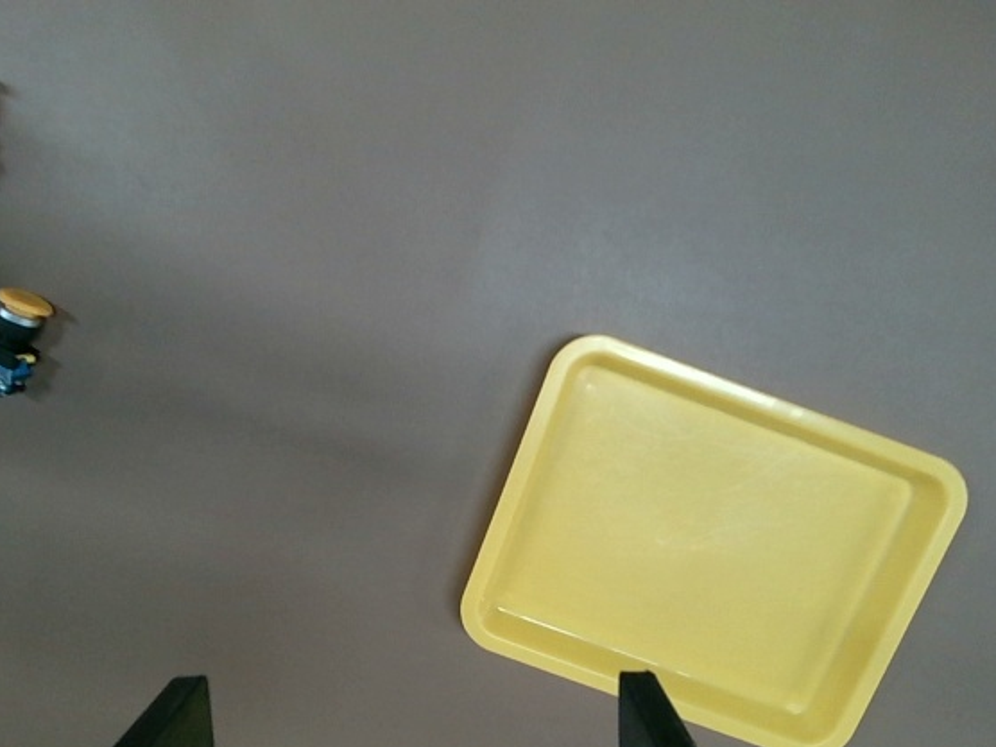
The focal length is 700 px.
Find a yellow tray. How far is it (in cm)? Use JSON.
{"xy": [697, 529], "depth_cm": 55.6}
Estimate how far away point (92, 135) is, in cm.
52.8
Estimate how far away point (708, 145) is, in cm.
50.8
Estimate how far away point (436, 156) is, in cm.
51.9
